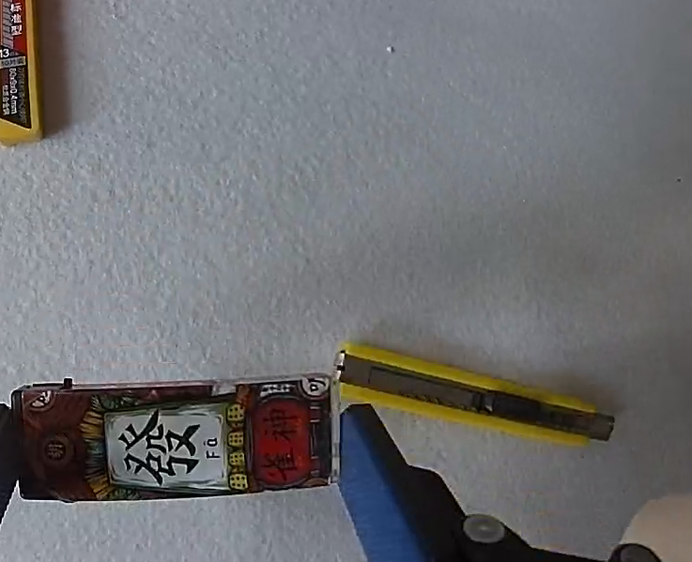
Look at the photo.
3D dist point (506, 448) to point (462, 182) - 96 mm
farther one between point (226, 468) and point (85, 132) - point (85, 132)
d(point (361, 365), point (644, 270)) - 152 mm
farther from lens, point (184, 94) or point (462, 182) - point (462, 182)
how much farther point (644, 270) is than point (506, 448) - 39 mm
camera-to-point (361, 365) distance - 174 mm
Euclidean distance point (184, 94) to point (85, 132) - 34 mm
